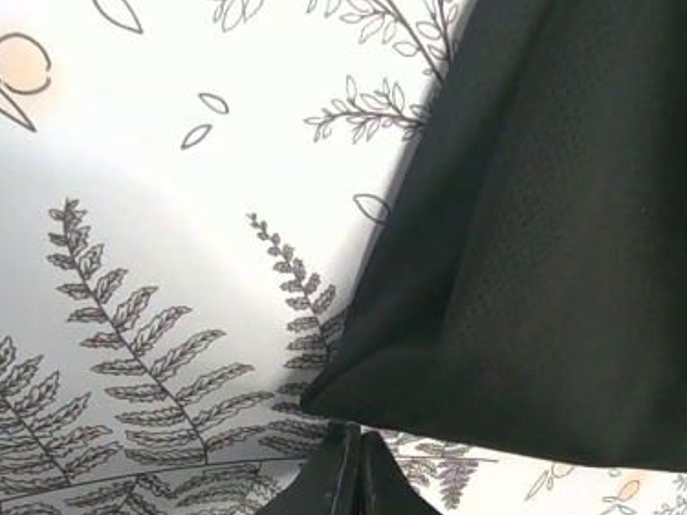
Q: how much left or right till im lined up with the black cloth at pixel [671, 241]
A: right: 6.8 cm
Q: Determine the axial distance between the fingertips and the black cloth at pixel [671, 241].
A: 3.6 cm
